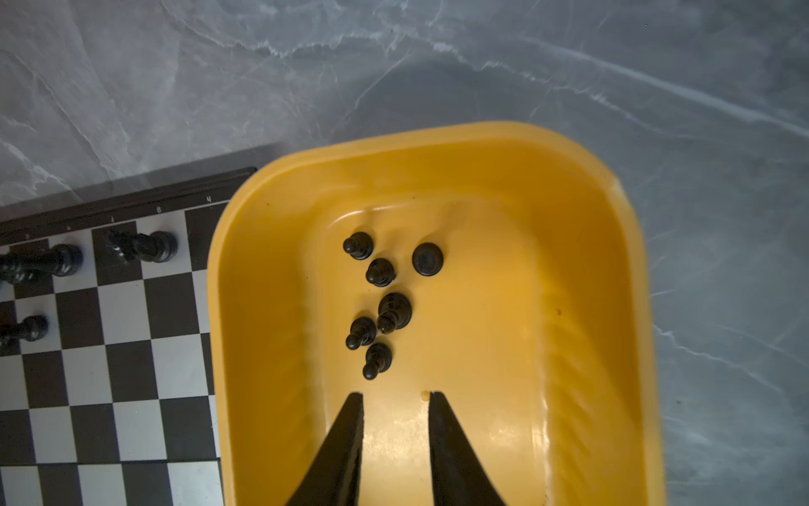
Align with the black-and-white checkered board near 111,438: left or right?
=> Left.
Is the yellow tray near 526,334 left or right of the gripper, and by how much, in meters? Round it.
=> 0.07 m to the right.
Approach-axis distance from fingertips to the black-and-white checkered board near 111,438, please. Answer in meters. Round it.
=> 0.05 m.
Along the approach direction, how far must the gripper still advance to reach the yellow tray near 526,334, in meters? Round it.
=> 0.06 m.
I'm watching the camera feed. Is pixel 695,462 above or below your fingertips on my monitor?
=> Below.
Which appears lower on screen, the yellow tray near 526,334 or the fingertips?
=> The fingertips.
